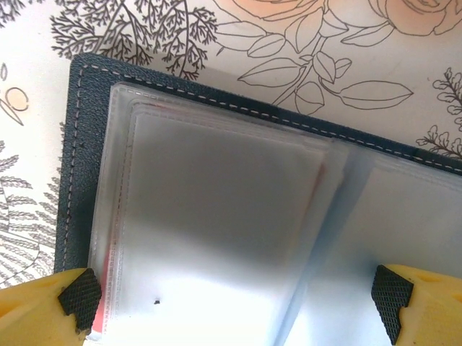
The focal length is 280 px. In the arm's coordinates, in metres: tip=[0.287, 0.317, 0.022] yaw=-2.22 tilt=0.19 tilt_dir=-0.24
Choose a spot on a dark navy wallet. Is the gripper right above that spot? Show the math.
Dark navy wallet: pixel (79, 144)
Spot straight below the gripper: (237, 276)
Error right in the image: about -0.049 m
Error up in the image: about 0.045 m
Image right, in the arm's axes = (cos(yaw), sin(yaw)) = (cos(-2.22), sin(-2.22)) = (-0.605, -0.797)
Image up, in the arm's axes = (-sin(yaw), cos(yaw)) = (0.797, -0.605)
Move = error right * image right + error up * image up = -0.049 * (-0.605, -0.797) + 0.045 * (0.797, -0.605) = (0.066, 0.012) m
New position = tip + move = (0.287, 0.317) + (0.066, 0.012) = (0.353, 0.329) m
Distance to move = sqrt(0.066^2 + 0.012^2) = 0.067 m
Lined up (within 0.02 m)? 0.067 >= 0.02, so no
